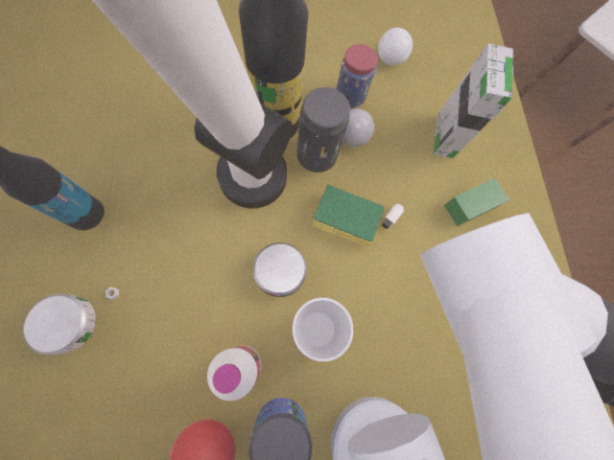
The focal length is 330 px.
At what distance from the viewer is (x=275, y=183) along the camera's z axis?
1.862ft

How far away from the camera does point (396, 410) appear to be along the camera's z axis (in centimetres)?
47.7

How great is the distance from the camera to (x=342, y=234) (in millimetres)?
565

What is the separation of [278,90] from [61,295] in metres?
0.44

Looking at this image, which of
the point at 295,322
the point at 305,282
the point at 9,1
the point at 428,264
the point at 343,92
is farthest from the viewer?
the point at 9,1

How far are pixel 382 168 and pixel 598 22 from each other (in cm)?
159.9

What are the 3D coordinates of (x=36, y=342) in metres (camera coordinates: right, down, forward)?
(-0.379, 0.158, 0.470)

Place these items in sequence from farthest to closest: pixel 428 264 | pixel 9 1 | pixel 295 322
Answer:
pixel 9 1 → pixel 295 322 → pixel 428 264

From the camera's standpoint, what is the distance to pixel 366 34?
2.375 feet

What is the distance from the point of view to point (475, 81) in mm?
524

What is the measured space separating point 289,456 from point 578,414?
30.7 cm

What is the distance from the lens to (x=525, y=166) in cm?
65.4

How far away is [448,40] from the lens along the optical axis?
2.410 feet

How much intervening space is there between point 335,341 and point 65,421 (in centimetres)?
40.0

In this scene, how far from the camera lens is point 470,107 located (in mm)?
521

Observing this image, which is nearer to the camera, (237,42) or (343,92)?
(343,92)

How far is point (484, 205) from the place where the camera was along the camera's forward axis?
577 millimetres

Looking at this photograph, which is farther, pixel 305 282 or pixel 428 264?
pixel 305 282

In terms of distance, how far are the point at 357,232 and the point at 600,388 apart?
1.102 feet

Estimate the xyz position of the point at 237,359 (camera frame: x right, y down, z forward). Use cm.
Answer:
(-8.3, 15.6, 40.2)

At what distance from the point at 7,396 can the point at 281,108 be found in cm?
58.4

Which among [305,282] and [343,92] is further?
[343,92]

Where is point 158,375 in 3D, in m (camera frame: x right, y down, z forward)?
(-0.222, 0.217, 0.501)
